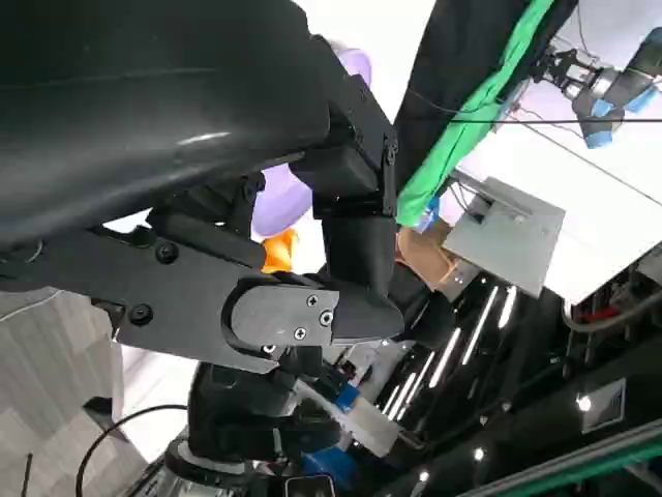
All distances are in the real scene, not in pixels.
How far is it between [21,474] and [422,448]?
5396 millimetres

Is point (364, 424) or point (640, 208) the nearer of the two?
point (640, 208)

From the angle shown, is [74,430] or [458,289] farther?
[458,289]

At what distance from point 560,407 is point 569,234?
2283 mm

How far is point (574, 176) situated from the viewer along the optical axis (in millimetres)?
2031

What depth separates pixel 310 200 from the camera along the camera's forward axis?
47.9cm

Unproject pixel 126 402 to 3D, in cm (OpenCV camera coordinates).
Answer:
(-20.9, 15.2, 40.2)

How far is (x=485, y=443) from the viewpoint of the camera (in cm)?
431.4

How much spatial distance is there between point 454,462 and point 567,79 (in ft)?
15.12

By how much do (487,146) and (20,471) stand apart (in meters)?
2.61

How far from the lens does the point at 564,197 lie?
210.8cm

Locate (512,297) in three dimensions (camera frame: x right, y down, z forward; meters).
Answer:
(2.429, 0.660, 5.611)

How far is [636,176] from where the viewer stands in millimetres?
1886

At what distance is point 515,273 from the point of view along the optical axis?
52.84 inches

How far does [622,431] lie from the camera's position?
297.1 cm

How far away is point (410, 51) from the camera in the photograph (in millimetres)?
571

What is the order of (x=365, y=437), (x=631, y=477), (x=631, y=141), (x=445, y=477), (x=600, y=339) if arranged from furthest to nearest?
(x=365, y=437)
(x=445, y=477)
(x=600, y=339)
(x=631, y=477)
(x=631, y=141)

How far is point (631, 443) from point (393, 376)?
14.004 ft

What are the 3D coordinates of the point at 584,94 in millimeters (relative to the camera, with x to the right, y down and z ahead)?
(709, -445, 1150)

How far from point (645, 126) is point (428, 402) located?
5.41 metres

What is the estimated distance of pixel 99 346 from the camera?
5.420 feet

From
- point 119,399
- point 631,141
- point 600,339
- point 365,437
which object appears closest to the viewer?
point 119,399
